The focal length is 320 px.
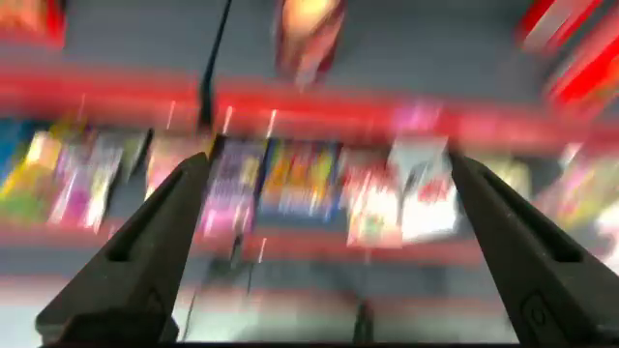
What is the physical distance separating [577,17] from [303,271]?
82.1 cm

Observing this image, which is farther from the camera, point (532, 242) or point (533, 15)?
point (533, 15)

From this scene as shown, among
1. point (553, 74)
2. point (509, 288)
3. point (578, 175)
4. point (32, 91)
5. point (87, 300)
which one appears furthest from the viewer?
point (578, 175)

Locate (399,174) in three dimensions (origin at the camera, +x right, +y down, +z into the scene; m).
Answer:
(0.215, -0.012, 0.736)

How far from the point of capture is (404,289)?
1.008m

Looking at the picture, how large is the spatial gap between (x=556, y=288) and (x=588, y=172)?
31.30 inches

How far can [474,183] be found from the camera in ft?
0.367

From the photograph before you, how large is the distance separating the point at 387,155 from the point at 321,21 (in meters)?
0.539

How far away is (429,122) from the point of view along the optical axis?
34.0 cm

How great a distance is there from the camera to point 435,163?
0.759m

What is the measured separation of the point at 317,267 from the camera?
0.974 meters

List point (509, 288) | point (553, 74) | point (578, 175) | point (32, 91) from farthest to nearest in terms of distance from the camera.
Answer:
point (578, 175)
point (553, 74)
point (32, 91)
point (509, 288)

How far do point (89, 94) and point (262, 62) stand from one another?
0.595ft

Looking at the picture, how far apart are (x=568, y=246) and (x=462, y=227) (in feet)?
2.377

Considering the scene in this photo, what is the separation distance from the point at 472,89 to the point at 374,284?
2.550 ft

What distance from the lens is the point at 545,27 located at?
0.407 metres

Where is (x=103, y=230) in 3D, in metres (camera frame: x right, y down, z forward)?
(-0.413, 0.103, 0.643)

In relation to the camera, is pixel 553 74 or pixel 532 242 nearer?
pixel 532 242

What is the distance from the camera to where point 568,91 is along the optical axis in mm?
346

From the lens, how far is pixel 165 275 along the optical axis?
0.086 m

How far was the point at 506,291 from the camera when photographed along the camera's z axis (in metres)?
0.093

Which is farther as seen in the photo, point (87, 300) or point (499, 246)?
point (499, 246)

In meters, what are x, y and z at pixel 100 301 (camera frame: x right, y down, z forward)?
(-0.043, 0.025, 0.066)
